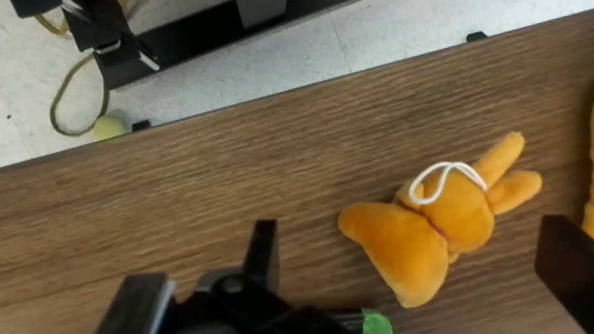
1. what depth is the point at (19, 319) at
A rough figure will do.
9 in
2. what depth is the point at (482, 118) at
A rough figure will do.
9 in
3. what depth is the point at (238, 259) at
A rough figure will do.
9 in
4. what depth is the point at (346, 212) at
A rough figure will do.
9 in
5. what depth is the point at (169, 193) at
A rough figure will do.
9 in
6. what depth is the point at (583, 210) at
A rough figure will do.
9 in
